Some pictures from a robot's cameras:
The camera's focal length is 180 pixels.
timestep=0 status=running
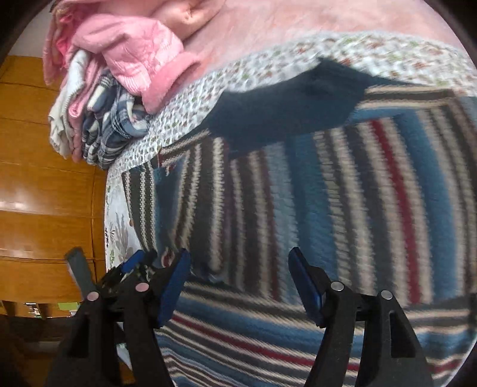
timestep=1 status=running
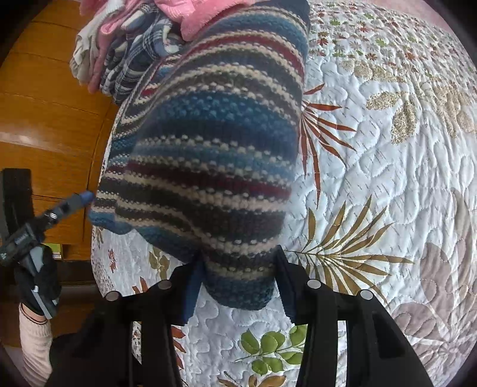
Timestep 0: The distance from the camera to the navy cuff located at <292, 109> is 16 cm.
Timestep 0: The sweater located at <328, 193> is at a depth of 13 cm.
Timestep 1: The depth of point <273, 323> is 13 cm.
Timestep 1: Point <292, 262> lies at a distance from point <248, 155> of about 8 cm.
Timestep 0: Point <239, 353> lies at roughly 16 cm from the camera.
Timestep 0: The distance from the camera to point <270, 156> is 17 cm.
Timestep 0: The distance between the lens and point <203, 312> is 20 cm.
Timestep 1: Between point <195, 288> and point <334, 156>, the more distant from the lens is point <334, 156>.
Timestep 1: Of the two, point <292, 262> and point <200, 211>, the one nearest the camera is point <200, 211>.
